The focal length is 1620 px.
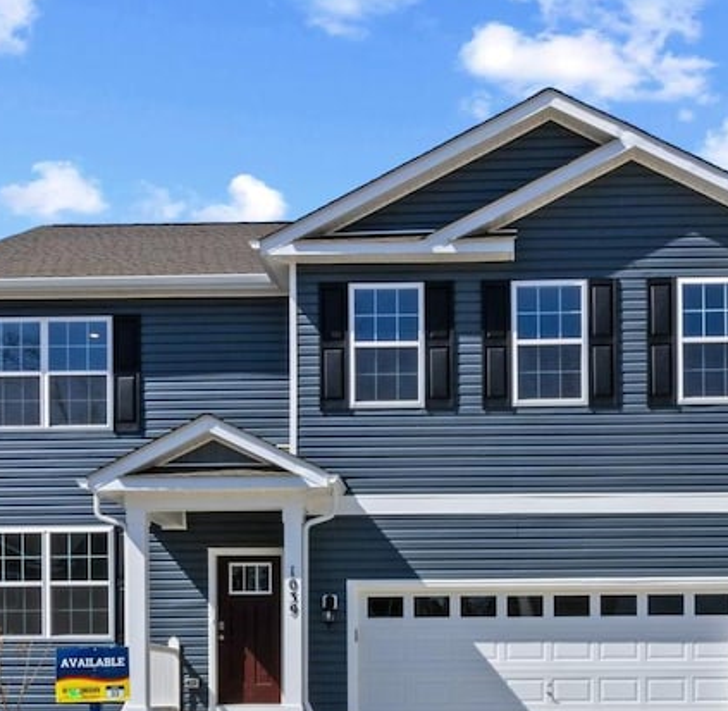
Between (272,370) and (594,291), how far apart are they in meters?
4.11

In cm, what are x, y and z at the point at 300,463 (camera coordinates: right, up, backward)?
(-72, -123, -1838)

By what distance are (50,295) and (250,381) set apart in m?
2.70

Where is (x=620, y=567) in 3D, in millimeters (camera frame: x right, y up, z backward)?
(3055, -2522, -19325)

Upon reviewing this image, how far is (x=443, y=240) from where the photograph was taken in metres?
19.3

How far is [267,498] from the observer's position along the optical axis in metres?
18.5

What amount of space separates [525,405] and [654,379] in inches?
61.0

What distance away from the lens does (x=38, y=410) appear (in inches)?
800

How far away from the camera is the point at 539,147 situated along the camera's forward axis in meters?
19.9

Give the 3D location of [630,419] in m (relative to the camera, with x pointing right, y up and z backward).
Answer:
(3.18, -0.76, -19.39)

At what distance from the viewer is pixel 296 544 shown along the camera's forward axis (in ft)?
61.1

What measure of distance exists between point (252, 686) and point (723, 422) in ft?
21.5

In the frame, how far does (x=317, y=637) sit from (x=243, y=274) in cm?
457

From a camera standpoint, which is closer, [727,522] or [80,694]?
[80,694]

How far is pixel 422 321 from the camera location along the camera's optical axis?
63.8 feet

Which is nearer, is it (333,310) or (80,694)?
(80,694)

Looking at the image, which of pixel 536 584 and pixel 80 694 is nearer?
pixel 80 694

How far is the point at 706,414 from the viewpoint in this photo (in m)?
19.4

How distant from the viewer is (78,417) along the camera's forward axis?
66.7ft

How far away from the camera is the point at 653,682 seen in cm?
1933

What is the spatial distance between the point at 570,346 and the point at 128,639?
6260mm
